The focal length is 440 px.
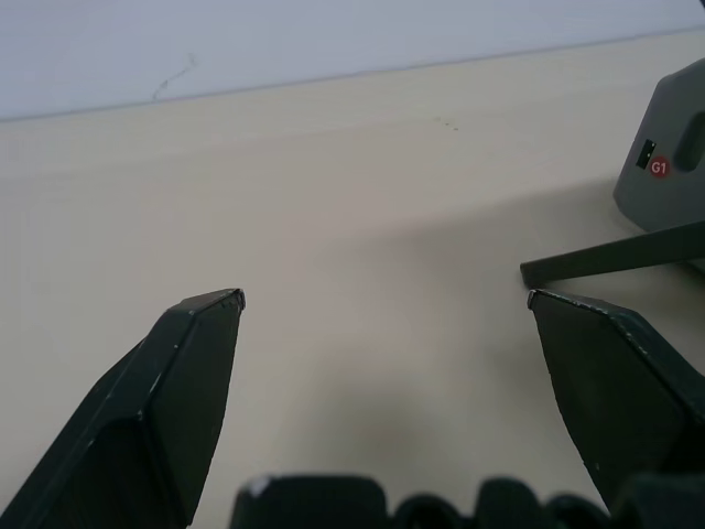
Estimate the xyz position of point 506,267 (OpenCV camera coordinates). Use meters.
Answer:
(0.072, 0.000, 0.203)

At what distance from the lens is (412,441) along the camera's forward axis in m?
0.130

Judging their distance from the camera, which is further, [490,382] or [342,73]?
[342,73]

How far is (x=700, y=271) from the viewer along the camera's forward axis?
0.601 feet

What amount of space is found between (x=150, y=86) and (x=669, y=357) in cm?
48.1

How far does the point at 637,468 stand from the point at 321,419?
8.6cm

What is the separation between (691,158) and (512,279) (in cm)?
8.9

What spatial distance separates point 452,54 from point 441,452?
18.41 inches

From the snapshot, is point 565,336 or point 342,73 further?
point 342,73

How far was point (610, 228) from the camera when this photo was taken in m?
0.221

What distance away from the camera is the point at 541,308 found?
0.099 m

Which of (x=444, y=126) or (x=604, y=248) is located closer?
(x=604, y=248)

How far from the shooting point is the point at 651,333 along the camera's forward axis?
71 millimetres

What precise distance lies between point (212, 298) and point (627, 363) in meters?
0.076

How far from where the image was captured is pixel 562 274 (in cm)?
15.5

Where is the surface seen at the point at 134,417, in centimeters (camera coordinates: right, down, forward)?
(-2.9, 2.0, 5.8)

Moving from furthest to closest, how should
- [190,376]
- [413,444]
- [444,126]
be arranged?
[444,126]
[413,444]
[190,376]

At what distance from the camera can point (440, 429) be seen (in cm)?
13.2

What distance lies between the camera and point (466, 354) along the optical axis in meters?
0.154

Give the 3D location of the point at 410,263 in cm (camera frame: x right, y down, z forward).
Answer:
(2.8, -0.2, 21.0)

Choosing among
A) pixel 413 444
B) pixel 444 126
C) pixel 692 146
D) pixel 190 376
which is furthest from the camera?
pixel 444 126

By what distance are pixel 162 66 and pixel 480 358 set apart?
1.387 ft

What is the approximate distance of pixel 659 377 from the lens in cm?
6.3
